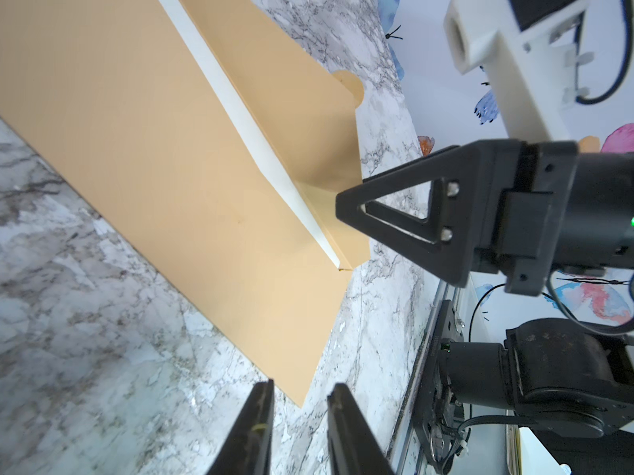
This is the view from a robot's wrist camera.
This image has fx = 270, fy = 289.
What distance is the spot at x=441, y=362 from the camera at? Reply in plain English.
Relative to the camera, the spot at x=441, y=362 sits at a depth of 31.3 cm.
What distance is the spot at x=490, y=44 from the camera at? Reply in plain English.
Relative to the camera, the spot at x=490, y=44 sits at a depth of 12.7 cm.
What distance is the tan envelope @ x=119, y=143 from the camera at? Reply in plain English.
Relative to the camera, the tan envelope @ x=119, y=143 sits at a depth of 10.9 cm.
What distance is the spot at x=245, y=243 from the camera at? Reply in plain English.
Relative to the camera, the spot at x=245, y=243 sits at a depth of 15.1 cm.
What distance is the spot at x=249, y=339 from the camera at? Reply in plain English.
Relative to the camera, the spot at x=249, y=339 sits at a depth of 14.0 cm.
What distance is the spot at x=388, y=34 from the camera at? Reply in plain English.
Relative to the camera, the spot at x=388, y=34 sits at a depth of 51.6 cm.
